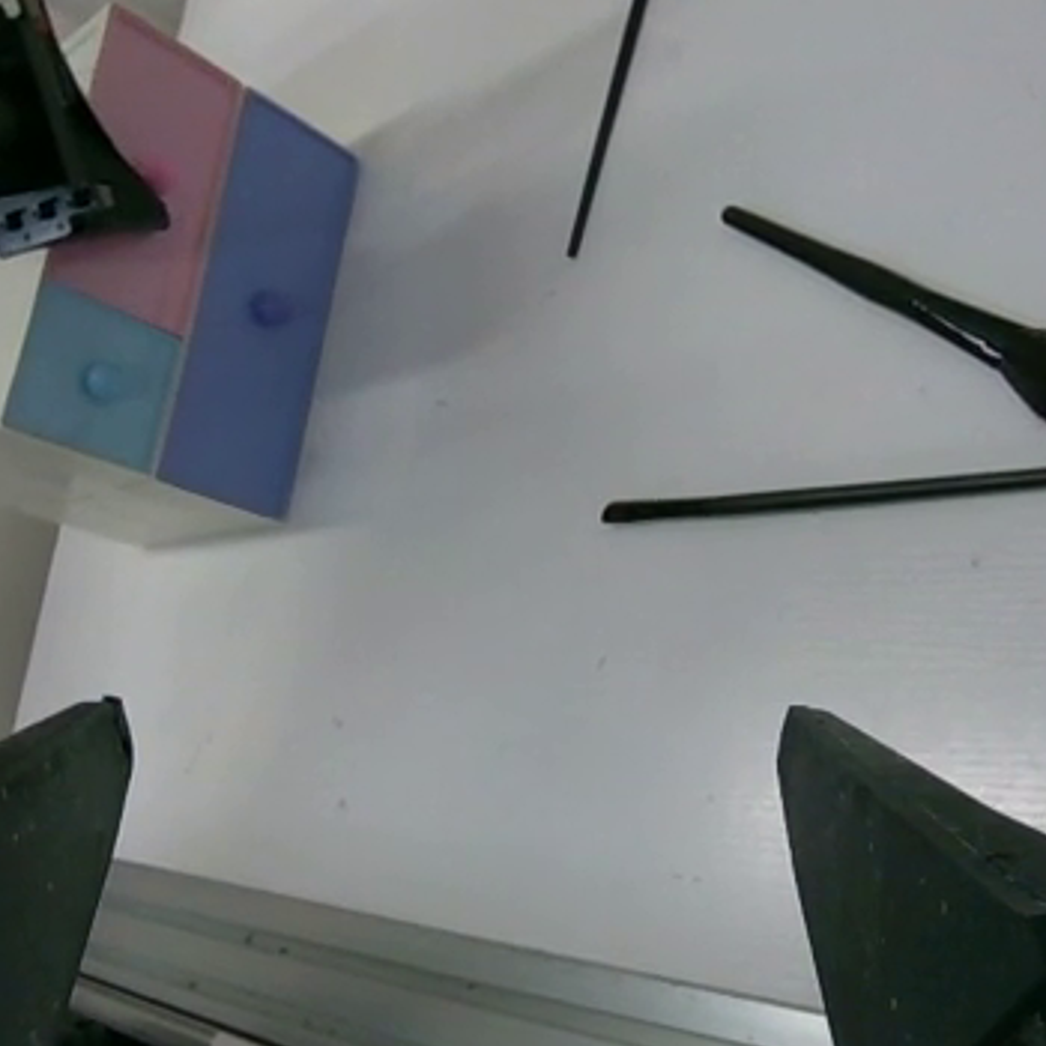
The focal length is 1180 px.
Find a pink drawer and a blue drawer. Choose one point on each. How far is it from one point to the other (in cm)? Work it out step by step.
Pink drawer: pixel (162, 100), depth ≈ 61.3 cm
Blue drawer: pixel (237, 425), depth ≈ 62.5 cm
Offset across the image ≈ 17.4 cm
Depth offset = 62.5 - 61.3 = 1.2 cm
Straight-line distance = √(offset across the image² + depth offset²) = √(17.4² + 1.2²) = 17.4 cm
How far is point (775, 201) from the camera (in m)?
0.445
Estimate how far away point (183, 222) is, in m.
0.609
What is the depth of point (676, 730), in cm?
41.6
